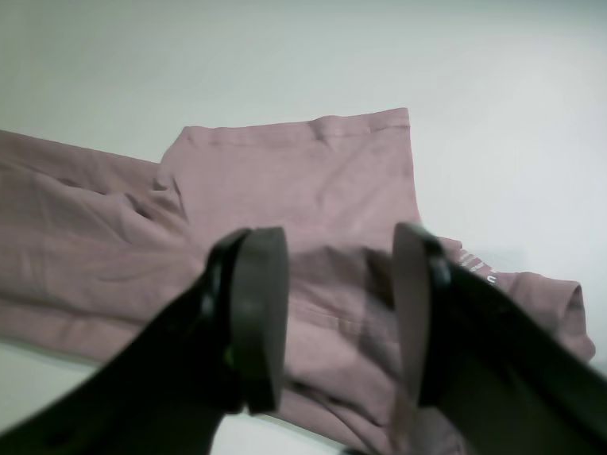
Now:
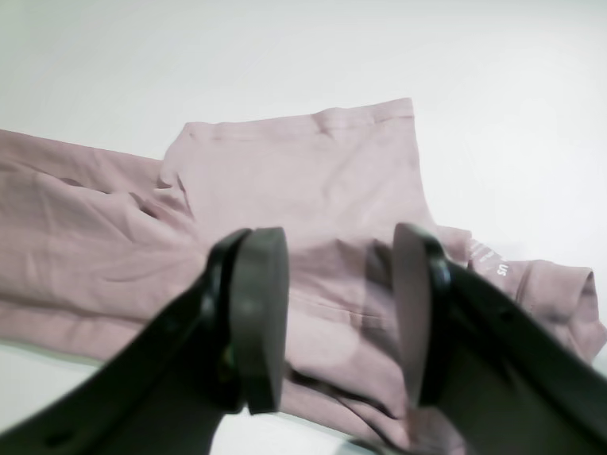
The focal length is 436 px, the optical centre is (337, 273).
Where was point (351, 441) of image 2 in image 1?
[346, 451]
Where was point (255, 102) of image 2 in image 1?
[255, 104]
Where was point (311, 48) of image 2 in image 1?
[312, 51]
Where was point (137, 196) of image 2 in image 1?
[132, 198]
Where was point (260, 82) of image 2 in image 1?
[260, 85]
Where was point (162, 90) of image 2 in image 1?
[162, 91]
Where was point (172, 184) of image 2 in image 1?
[167, 187]
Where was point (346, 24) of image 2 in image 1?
[346, 28]
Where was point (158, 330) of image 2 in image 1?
on the gripper
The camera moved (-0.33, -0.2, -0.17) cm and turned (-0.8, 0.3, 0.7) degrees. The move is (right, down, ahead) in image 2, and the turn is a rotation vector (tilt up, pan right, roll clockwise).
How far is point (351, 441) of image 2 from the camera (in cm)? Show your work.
Match in image 1: (346, 451)
Lens distortion: small
Corrected for the turn = (346, 451) rotated by (0.8, -0.3, -0.7) degrees = (346, 444)
Disparity in x = 346 - 351 = -5 px, too small to triangulate
Depth by eye: about 26.2 cm
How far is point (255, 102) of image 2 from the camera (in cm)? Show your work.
Match in image 1: (255, 104)
Lens distortion: small
Corrected for the turn = (255, 104) rotated by (0.8, -0.3, -0.7) degrees = (250, 98)
Disparity in x = 250 - 255 = -5 px, too small to triangulate
Depth by eye: about 30.8 cm
